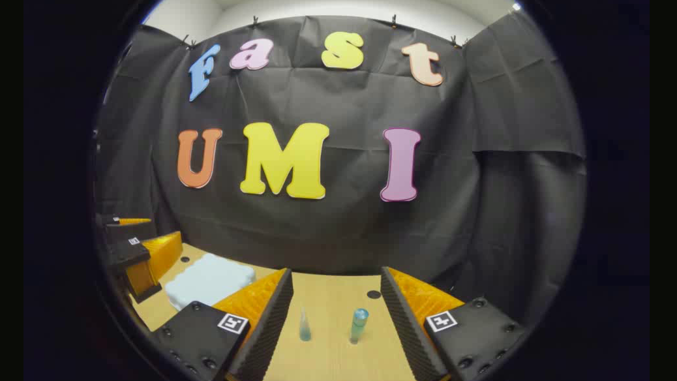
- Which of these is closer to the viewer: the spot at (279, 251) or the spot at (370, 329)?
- The spot at (370, 329).
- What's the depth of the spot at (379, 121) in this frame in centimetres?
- ~76.7 centimeters.
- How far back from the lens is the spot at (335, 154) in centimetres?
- ~77.5 centimeters.
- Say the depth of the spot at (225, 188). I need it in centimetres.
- ~82.8 centimeters.
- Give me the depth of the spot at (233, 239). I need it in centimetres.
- ~84.7 centimeters.
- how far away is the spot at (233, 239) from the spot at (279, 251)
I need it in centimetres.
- ~24.0 centimeters.
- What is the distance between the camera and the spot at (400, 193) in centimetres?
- ~77.2 centimeters.
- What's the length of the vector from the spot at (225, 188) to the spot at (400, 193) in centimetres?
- ~74.9 centimeters.
